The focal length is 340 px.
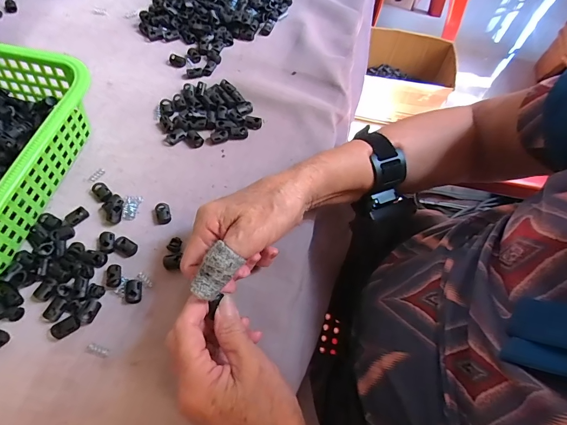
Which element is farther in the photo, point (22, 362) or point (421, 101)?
point (421, 101)

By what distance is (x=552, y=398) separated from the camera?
0.178 metres

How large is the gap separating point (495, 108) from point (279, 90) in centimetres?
23.4

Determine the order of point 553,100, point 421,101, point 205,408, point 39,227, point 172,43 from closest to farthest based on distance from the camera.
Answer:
1. point 205,408
2. point 553,100
3. point 39,227
4. point 172,43
5. point 421,101

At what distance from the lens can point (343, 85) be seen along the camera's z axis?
44.5 cm

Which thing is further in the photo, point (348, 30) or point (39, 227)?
point (348, 30)

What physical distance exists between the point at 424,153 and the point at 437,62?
1075mm

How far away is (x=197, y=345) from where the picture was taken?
224mm

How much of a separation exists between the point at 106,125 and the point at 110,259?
6.84 inches

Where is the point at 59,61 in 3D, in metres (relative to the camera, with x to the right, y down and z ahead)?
(-0.220, -0.148, 0.327)

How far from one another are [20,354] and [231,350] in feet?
0.631

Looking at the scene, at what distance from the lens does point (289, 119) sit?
0.403 m

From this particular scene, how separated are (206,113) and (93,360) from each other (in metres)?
0.276

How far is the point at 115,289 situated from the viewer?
0.982 ft

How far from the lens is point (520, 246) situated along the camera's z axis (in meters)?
0.247

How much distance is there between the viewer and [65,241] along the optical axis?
0.315m

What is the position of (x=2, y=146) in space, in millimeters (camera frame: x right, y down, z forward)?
(-275, -65, 325)

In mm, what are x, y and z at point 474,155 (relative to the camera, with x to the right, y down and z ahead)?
(189, -57, 338)

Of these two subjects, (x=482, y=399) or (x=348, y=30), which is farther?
(x=348, y=30)

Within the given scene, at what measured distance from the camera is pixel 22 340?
28.2cm

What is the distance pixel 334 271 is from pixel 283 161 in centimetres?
14.3

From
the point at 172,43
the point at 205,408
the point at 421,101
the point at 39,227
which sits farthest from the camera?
the point at 421,101

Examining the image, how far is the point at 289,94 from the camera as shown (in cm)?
41.8
